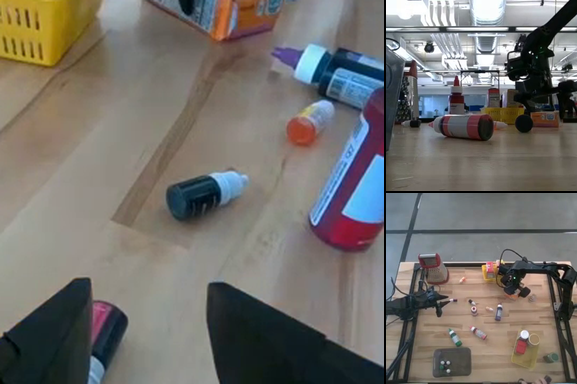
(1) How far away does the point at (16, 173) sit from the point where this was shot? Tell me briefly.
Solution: The point at (16, 173) lies at roughly 9.4 inches from the camera.
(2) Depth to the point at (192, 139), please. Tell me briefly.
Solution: Measured from the camera, the point at (192, 139) is 11.3 inches away.
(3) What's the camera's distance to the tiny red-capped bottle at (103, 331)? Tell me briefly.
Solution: The tiny red-capped bottle at (103, 331) appears at a camera distance of 7.0 inches.
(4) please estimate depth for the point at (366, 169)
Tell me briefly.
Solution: The depth of the point at (366, 169) is 9.2 inches.
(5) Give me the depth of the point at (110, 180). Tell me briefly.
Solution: From where the picture was taken, the point at (110, 180) is about 9.8 inches away.
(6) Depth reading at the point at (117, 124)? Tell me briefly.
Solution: From the lens, the point at (117, 124) is about 11.2 inches away.
